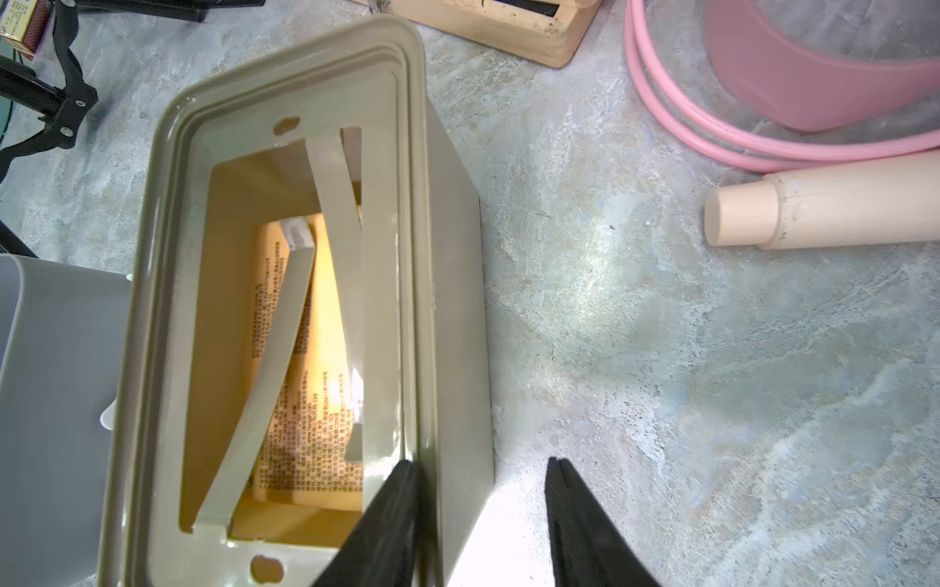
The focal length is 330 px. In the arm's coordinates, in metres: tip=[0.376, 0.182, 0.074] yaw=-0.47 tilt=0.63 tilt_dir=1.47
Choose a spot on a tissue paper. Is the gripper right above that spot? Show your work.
Tissue paper: at (326, 326)
Spot straight below the gripper: (517, 415)
Gap right in the picture ≈ -0.063 m
Gap up in the picture ≈ 0.040 m
Picture right, in the arm's axes = (cos(yaw), sin(yaw)) = (cos(-0.47), sin(-0.47)) = (0.892, -0.453)
Picture up, in the arm's axes = (-sin(yaw), cos(yaw)) = (0.453, 0.892)
Move = gap right × picture right + gap up × picture up = -0.063 × (0.892, -0.453) + 0.040 × (0.453, 0.892) = (-0.038, 0.064) m
New position = tip + move = (0.376, 0.182) + (-0.038, 0.064) = (0.338, 0.246) m
Length of the move = √((-0.038)² + 0.064²) = 0.074 m
Lined up (within 0.02 m)? 0.074 ≥ 0.02, so no
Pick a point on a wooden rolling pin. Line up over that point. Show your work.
Wooden rolling pin: at (813, 209)
Spot straight below the gripper: (517, 415)
Gap right in the picture ≈ 0.119 m
Gap up in the picture ≈ 0.084 m
Picture right, in the arm's axes = (cos(yaw), sin(yaw)) = (cos(-0.47), sin(-0.47)) = (0.892, -0.453)
Picture up, in the arm's axes = (-sin(yaw), cos(yaw)) = (0.453, 0.892)
Move = gap right × picture right + gap up × picture up = 0.119 × (0.892, -0.453) + 0.084 × (0.453, 0.892) = (0.144, 0.021) m
New position = tip + move = (0.376, 0.182) + (0.144, 0.021) = (0.520, 0.203) m
Length of the move = √(0.144² + 0.021²) = 0.146 m
Lined up already (within 0.02 m)? 0.146 ≥ 0.02, so no
